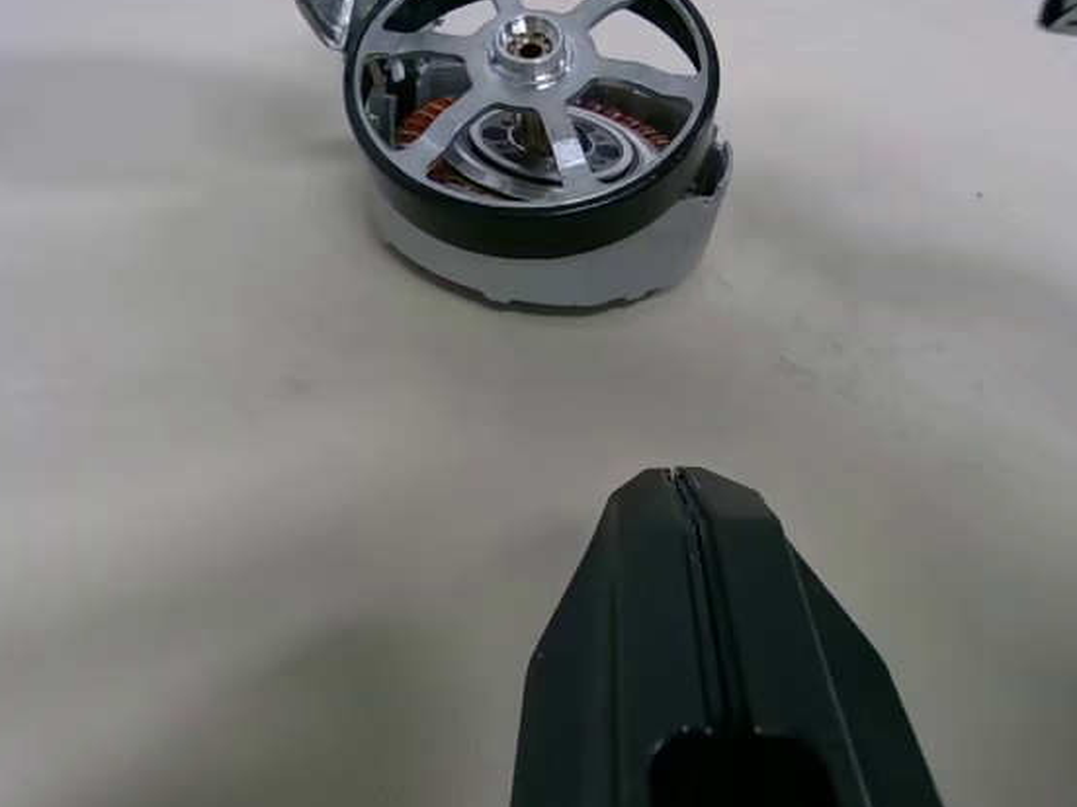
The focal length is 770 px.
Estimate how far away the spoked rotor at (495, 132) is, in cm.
18.1
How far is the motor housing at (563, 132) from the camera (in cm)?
18.1
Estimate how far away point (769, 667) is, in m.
0.061
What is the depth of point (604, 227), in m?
0.176
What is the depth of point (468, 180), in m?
0.175
